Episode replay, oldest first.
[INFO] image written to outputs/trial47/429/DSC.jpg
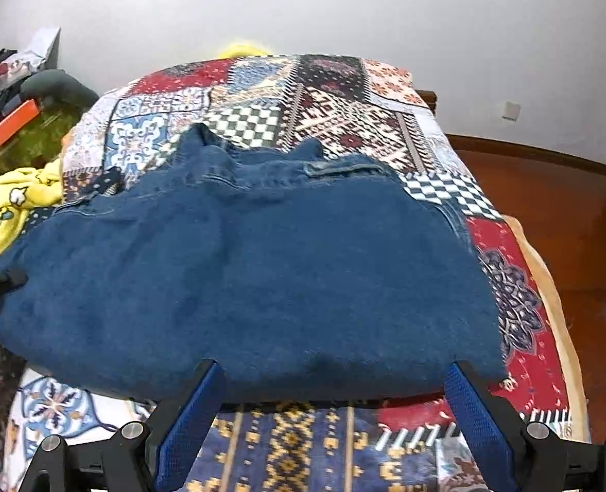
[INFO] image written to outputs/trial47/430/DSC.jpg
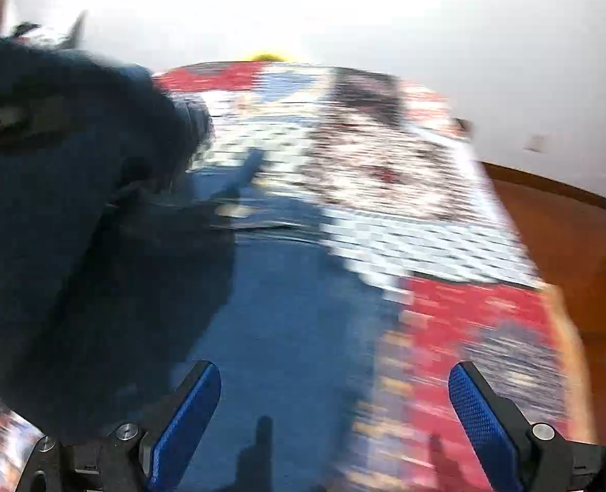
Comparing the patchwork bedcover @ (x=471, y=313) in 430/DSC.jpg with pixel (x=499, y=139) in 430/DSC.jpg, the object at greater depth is pixel (x=499, y=139) in 430/DSC.jpg.
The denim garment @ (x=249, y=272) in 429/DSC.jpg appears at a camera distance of 0.23 m.
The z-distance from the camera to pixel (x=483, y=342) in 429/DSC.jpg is 0.17 m.
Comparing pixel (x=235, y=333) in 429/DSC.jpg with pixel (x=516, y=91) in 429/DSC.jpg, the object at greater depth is pixel (x=516, y=91) in 429/DSC.jpg.
